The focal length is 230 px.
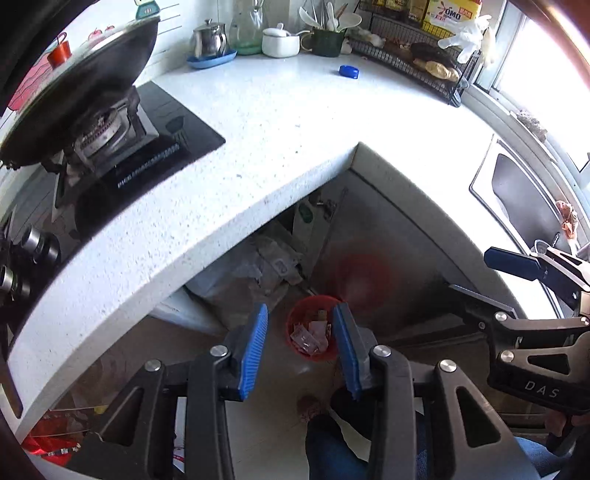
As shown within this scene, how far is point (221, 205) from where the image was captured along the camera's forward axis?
0.207 meters

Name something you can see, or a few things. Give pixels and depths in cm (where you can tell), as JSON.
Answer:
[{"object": "wire rack", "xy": [412, 62]}, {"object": "small blue cap", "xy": [348, 71], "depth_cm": 37.2}, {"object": "wok", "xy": [73, 92]}, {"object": "red bin", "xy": [308, 305], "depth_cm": 78.5}]

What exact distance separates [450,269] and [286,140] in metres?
0.285

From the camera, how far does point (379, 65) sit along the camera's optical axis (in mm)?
481

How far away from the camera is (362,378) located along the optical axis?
0.065 metres

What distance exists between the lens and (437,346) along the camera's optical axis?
429 mm

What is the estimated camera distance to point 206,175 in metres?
0.223

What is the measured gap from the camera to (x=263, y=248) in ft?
2.145

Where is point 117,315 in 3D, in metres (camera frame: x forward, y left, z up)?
(0.159, 0.175, -0.065)

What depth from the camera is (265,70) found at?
375 mm

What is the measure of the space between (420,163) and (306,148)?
0.518ft

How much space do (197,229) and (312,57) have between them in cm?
57.7

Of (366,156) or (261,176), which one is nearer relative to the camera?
(261,176)

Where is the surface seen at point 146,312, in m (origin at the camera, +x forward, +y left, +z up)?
(0.195, 0.164, -0.069)

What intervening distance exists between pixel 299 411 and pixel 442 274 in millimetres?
822

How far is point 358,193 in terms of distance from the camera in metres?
0.336

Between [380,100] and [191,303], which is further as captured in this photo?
[191,303]

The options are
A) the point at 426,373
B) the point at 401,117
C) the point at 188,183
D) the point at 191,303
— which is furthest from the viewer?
the point at 191,303
